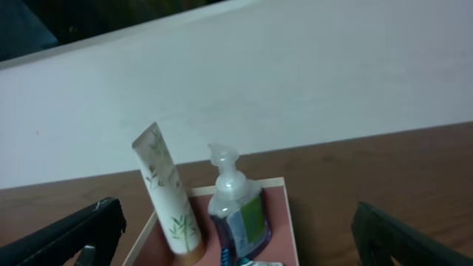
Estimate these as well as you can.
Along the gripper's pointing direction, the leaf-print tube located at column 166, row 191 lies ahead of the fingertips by 17.1cm.
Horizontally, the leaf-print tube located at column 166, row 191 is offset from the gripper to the left.
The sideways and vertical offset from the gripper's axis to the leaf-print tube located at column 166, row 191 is 8.6cm to the left and 12.3cm down.
